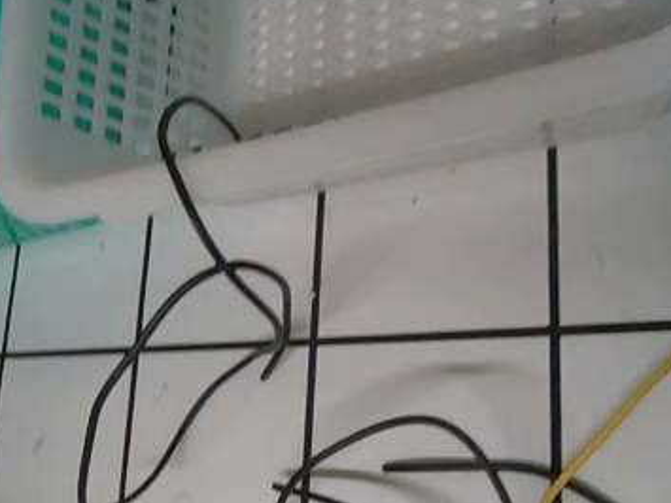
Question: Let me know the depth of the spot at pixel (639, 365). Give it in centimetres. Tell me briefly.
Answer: Looks like 25.0 centimetres.

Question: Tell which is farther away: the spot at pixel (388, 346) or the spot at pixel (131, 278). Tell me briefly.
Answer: The spot at pixel (131, 278) lies farther out.

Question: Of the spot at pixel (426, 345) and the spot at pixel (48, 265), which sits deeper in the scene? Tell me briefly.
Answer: The spot at pixel (48, 265) is further away.

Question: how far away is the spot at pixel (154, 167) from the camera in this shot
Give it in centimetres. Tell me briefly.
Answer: Roughly 23.8 centimetres.

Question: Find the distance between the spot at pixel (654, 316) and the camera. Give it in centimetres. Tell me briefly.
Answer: Close to 25.2 centimetres.

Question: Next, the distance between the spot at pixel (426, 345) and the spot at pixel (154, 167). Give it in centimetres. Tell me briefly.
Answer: Around 12.2 centimetres.

